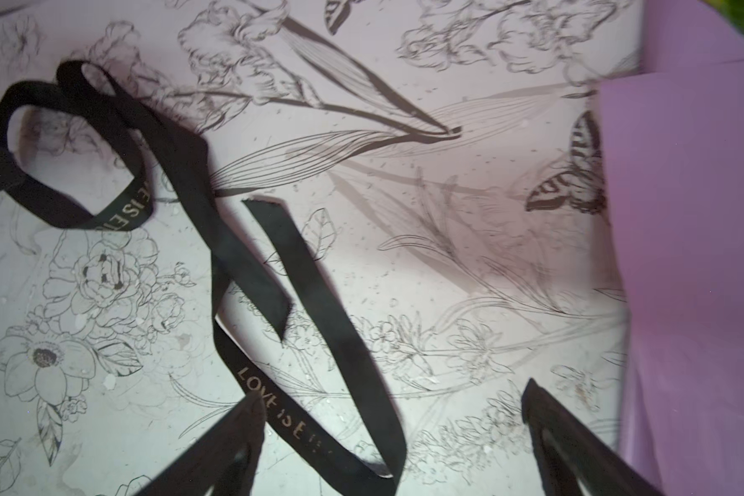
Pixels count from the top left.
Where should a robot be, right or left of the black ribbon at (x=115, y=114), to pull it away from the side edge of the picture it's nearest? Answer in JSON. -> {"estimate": "right"}
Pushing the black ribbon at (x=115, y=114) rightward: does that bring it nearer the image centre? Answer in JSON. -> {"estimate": "yes"}
